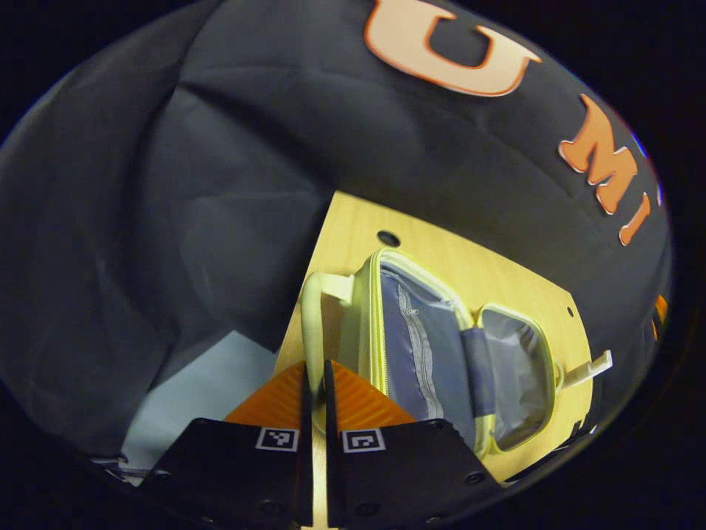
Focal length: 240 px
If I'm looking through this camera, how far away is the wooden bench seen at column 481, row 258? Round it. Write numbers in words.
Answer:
fifty-eight centimetres
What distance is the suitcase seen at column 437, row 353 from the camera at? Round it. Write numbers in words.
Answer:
twenty-five centimetres
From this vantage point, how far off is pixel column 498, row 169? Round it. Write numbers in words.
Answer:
forty-four centimetres
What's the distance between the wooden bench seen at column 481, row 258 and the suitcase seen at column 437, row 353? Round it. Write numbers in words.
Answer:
forty-four centimetres
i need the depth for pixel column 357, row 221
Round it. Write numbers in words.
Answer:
fifty-one centimetres
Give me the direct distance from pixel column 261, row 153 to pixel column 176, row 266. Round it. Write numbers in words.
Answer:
forty-one centimetres
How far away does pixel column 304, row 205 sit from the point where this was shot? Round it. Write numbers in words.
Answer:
sixty centimetres
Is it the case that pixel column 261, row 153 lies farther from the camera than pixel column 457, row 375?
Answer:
yes
